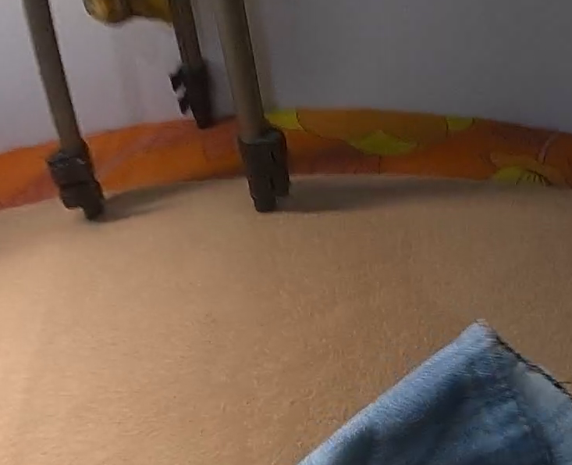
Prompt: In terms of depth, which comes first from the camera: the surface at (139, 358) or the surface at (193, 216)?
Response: surface at (139, 358)

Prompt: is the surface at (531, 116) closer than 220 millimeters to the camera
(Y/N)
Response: N

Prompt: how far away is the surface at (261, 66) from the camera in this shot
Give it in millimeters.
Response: 340

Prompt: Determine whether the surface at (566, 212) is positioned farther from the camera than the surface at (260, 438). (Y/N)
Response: Y

